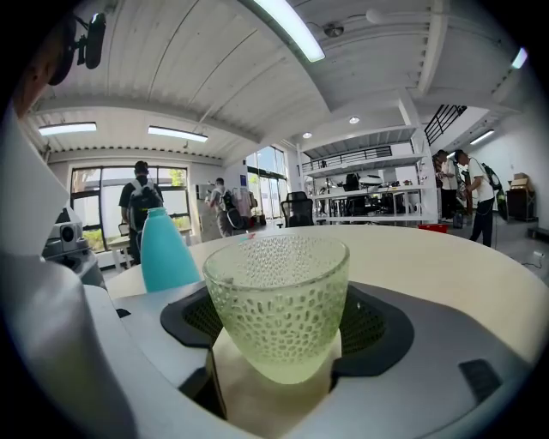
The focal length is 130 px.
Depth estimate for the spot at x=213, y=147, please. 330.6 centimeters
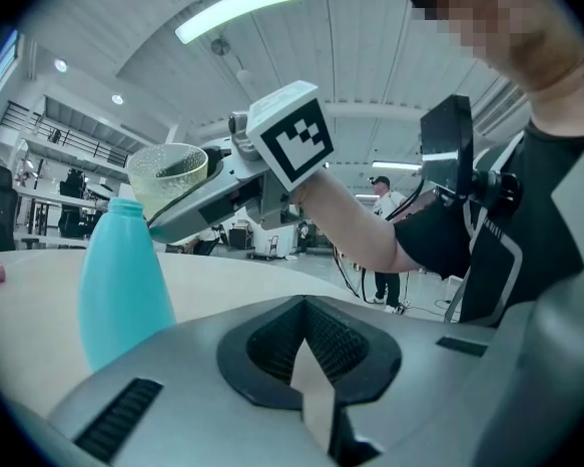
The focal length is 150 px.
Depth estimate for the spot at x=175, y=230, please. 10.6 centimeters
